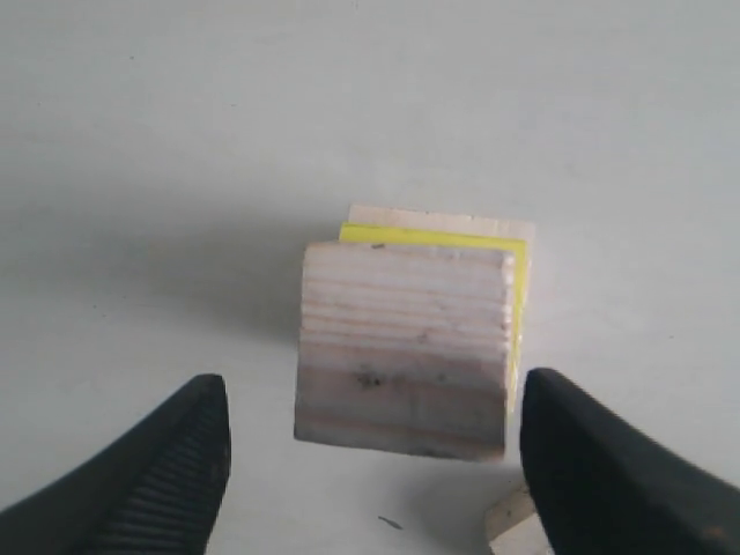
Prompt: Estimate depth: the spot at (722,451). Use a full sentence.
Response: The distance between the lens and the spot at (722,451) is 0.288 meters.

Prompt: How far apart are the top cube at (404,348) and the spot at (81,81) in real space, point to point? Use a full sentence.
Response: distance from the top cube at (404,348) to the spot at (81,81) is roughly 0.330 meters

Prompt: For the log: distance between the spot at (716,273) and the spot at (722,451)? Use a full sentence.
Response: A straight line from the spot at (716,273) to the spot at (722,451) would be 0.089 meters long.

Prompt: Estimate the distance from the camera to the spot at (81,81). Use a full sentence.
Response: The range from the camera to the spot at (81,81) is 0.367 meters.

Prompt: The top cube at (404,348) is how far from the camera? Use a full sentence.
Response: Measured from the camera, the top cube at (404,348) is 0.133 meters away.

